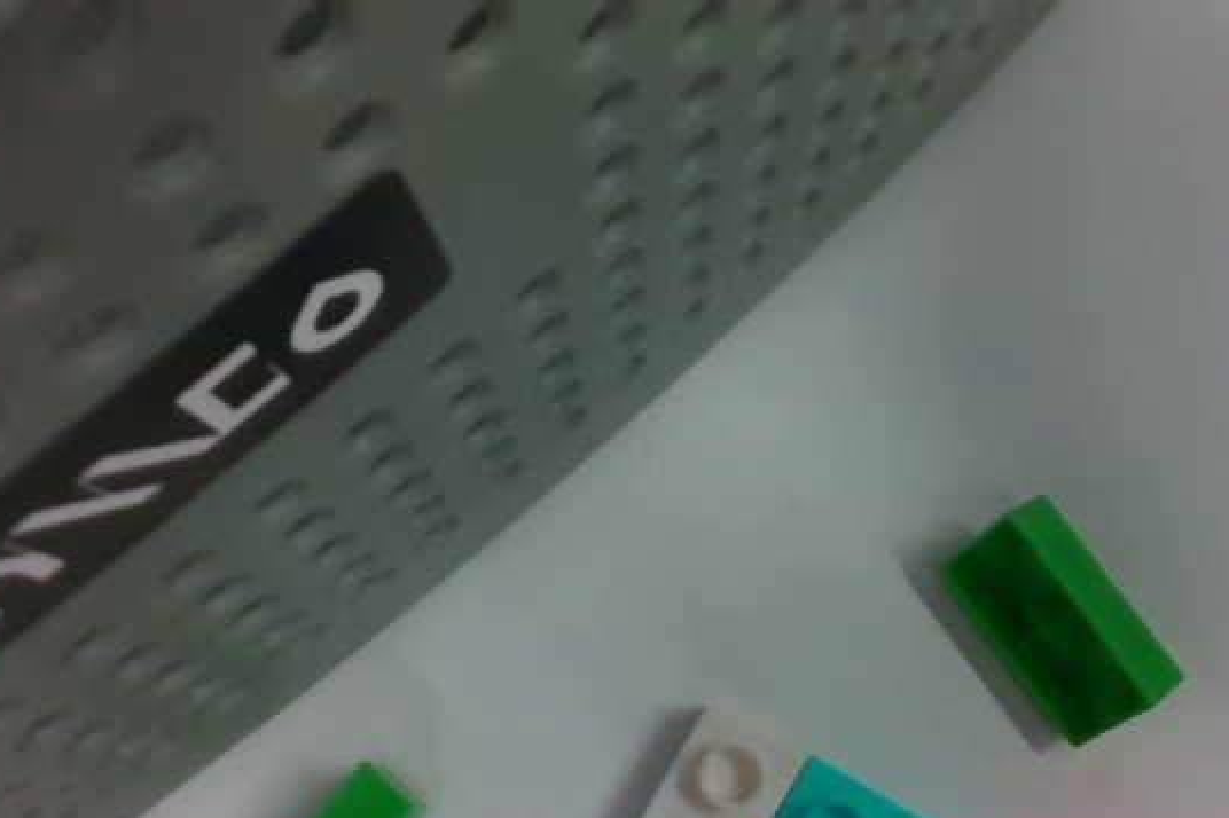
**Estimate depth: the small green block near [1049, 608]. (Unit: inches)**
7.4 in

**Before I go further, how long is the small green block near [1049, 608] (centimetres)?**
3.0 cm

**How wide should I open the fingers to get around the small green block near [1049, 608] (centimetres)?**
1.9 cm

